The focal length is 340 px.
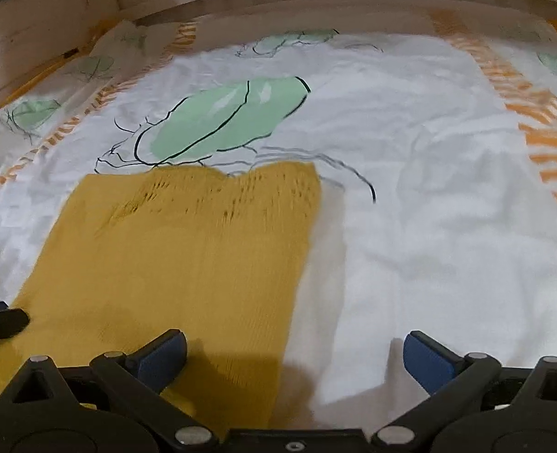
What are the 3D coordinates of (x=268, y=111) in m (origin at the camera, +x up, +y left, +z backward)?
(0.148, 0.014, -0.426)

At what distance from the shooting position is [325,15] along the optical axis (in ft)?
3.047

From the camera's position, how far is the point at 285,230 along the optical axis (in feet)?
0.603

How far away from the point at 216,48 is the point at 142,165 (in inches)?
28.15

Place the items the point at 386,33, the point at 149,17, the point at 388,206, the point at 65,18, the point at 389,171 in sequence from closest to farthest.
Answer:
the point at 388,206 → the point at 389,171 → the point at 386,33 → the point at 65,18 → the point at 149,17

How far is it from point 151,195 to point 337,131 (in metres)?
0.198

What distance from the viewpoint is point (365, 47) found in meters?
0.650

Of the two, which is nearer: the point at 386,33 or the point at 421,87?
the point at 421,87

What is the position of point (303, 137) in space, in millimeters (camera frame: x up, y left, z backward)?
(91, -25, -343)

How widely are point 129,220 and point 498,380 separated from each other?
221 mm

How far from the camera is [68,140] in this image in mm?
541

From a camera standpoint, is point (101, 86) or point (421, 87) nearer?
point (421, 87)

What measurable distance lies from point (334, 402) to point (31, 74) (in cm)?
135.3

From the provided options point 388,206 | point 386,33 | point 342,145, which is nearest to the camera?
point 388,206

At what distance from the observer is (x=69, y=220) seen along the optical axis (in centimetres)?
23.3

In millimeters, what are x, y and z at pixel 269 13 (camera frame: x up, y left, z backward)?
(733, 41, -1016)

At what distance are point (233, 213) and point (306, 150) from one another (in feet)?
0.472

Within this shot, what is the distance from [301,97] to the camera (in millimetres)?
439

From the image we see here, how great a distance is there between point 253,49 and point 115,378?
0.917 metres

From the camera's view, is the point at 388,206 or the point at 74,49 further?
the point at 74,49

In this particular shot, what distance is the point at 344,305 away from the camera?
0.542ft

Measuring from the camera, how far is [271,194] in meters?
0.205

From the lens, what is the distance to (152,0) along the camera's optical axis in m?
1.132
